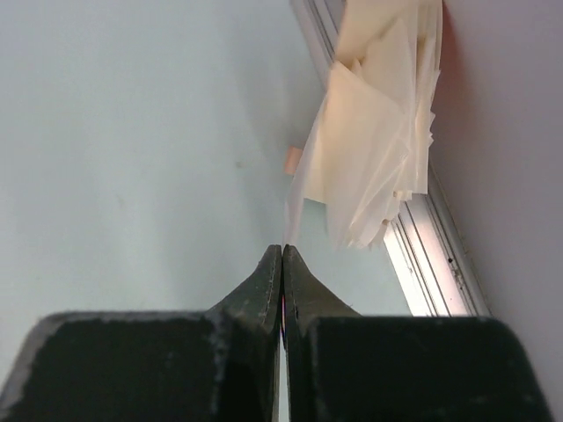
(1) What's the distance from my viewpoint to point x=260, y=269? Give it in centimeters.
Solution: 11.1 cm, roughly.
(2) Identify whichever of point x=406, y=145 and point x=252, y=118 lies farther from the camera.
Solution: It would be point x=252, y=118.
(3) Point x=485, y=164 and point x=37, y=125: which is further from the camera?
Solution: point x=37, y=125
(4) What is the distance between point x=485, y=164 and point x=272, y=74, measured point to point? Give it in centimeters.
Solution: I get 21.7 cm.
